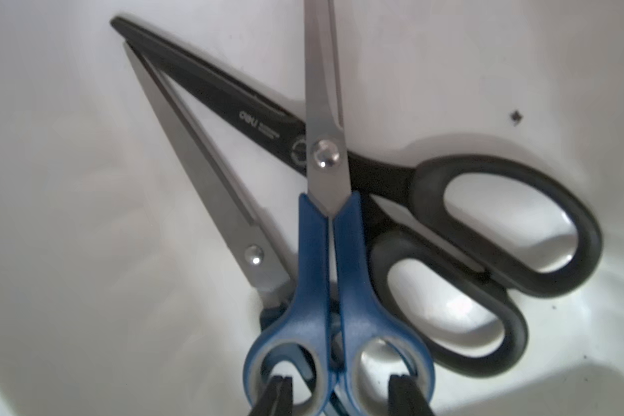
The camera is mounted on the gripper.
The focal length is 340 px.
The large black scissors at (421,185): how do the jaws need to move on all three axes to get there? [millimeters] Right by 29mm, up by 41mm and forward by 42mm.
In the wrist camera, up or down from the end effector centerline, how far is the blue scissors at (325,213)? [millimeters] Up by 36mm.
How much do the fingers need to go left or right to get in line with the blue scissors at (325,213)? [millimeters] Left by 3mm.
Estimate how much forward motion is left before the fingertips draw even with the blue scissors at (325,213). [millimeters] 34mm.
